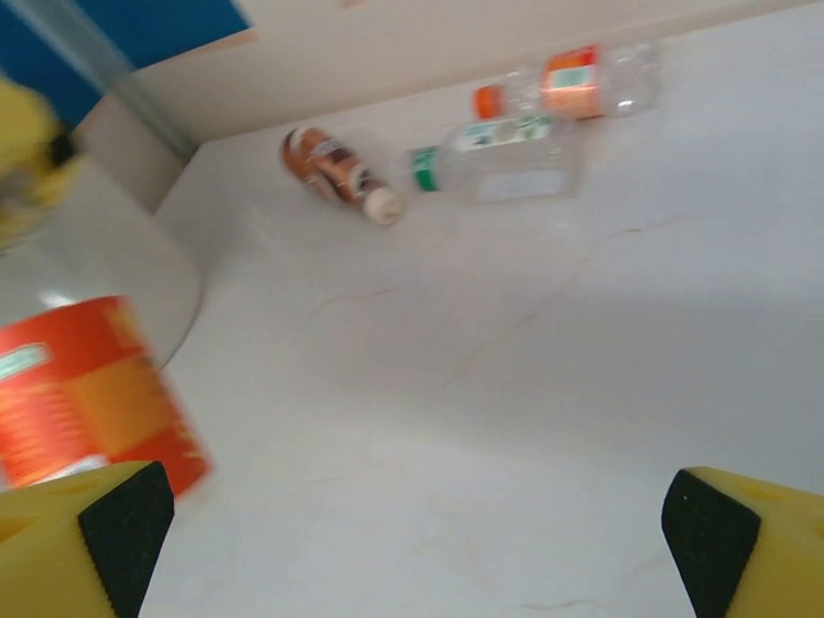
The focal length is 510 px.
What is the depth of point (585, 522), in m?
0.274
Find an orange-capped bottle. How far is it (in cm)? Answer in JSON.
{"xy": [580, 80], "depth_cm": 40.4}
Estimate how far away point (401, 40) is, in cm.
55.6
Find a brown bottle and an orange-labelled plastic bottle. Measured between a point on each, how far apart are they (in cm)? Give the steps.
Brown bottle: pixel (339, 171), depth ≈ 49.1 cm
Orange-labelled plastic bottle: pixel (90, 399), depth ≈ 16.5 cm
Gap across the image ≈ 16.7 cm
Depth gap = 49.1 − 16.5 = 32.6 cm
Total distance = √(gap across the image² + depth gap²) = √(16.7² + 32.6²) = 36.6 cm
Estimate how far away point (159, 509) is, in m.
0.091
